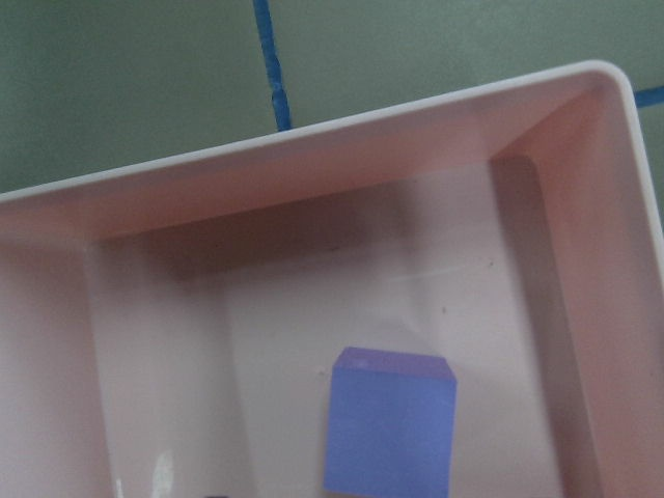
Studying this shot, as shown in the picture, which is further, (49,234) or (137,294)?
(137,294)

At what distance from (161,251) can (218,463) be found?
5.63 inches

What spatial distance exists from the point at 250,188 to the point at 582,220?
178mm

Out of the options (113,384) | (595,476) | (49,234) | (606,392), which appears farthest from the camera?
(113,384)

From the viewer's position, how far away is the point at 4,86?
13.84 inches

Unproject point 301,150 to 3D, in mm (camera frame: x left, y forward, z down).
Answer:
(15, 226, -46)

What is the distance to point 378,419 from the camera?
236mm

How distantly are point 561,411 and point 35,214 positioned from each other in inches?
12.44

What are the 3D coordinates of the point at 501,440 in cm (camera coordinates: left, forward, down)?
(-10.0, 28.5, 11.5)

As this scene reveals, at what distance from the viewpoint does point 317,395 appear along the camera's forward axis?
30.2 centimetres

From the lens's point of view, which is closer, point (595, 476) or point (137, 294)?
point (595, 476)

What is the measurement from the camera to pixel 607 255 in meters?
0.225

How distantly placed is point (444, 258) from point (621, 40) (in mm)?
171

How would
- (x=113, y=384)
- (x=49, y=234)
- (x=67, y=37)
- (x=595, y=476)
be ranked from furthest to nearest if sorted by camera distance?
(x=67, y=37) → (x=113, y=384) → (x=49, y=234) → (x=595, y=476)

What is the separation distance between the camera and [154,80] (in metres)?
0.334

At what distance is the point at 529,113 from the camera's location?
0.227 meters

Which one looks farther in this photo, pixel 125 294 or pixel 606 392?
pixel 125 294

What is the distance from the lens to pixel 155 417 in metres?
0.316

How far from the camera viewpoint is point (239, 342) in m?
0.311

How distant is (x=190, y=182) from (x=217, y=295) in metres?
0.096

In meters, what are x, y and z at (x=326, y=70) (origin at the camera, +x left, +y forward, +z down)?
(0.005, 0.317, -0.117)

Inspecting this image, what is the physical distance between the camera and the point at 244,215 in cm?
31.7

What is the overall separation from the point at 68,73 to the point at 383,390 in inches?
12.21
